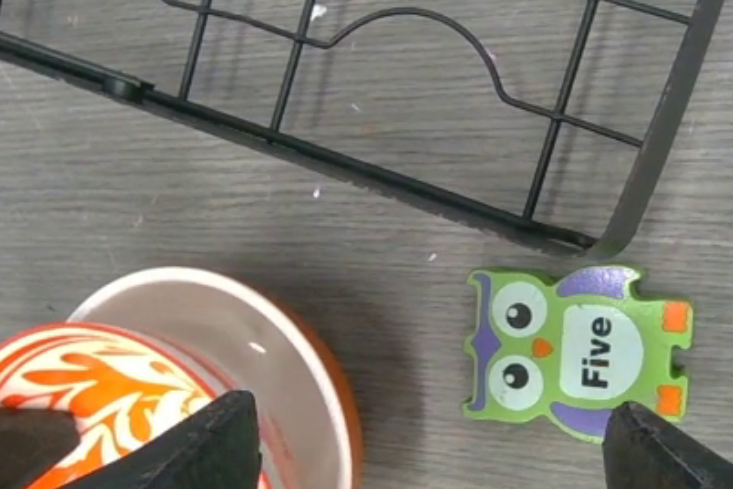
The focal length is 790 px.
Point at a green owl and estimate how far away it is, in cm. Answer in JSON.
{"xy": [571, 345], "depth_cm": 24.2}
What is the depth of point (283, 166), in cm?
28.7
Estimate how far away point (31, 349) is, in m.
0.221
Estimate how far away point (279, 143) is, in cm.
28.7
